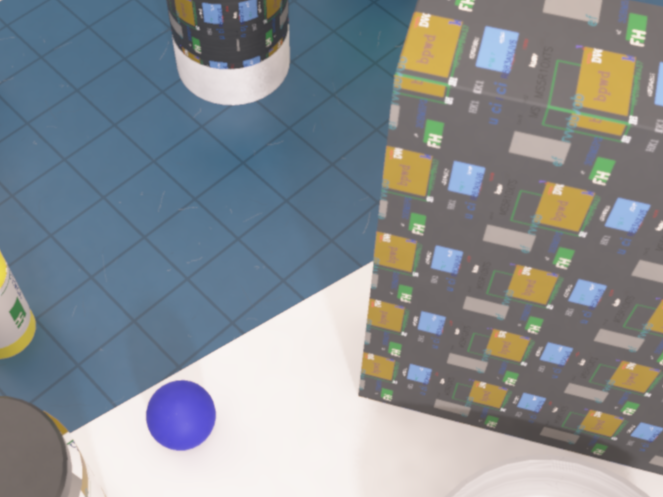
From where the picture was taken, the ball at (180, 415) is about 0.579 m away.
Of the two, the spot at pixel (483, 395) and the spot at pixel (154, 59), the farther is the spot at pixel (154, 59).
The spot at pixel (176, 386) lies at roughly 0.590 m from the camera.
The distance between the lens and the spot at pixel (371, 87) is 0.764 m.
The camera is separated from the spot at pixel (62, 282) by 0.670 m.
